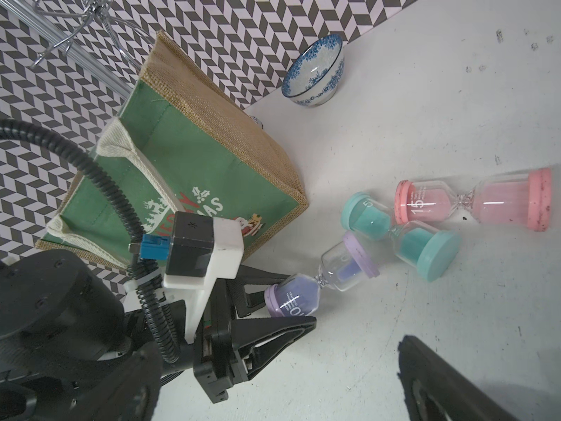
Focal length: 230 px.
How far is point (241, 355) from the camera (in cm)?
19.1
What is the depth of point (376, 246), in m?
0.256
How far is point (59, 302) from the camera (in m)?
0.132
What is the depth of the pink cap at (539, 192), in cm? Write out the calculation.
Real span: about 4.3 cm
Endpoints: (538, 231), (540, 168)
Apparent span = sqrt((540 - 538)^2 + (231 - 168)^2) = 63 px
Distance = focal length * real span / apparent span = 230 * 4.3 / 63 = 15.7 cm
